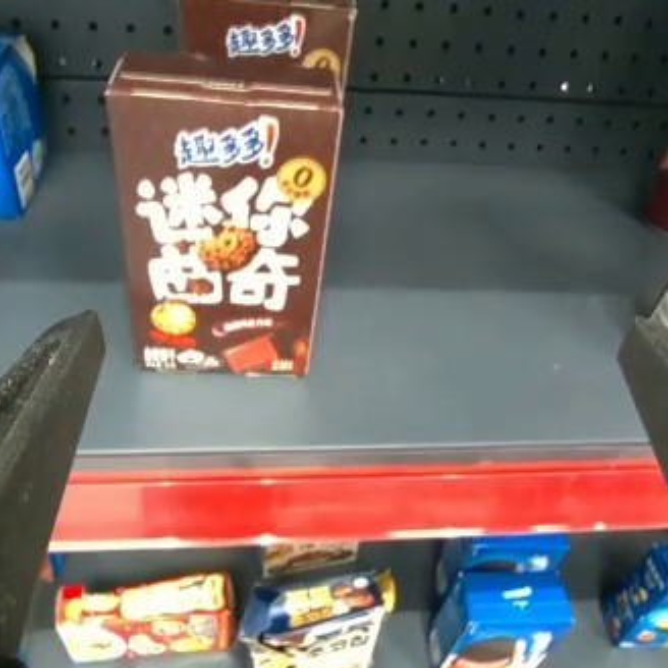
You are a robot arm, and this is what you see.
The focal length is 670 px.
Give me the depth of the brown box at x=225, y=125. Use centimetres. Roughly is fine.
I'd say 26 cm.
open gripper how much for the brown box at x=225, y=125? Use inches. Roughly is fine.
The brown box at x=225, y=125: about 3 in.
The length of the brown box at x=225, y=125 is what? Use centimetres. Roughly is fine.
It's about 15 cm long.
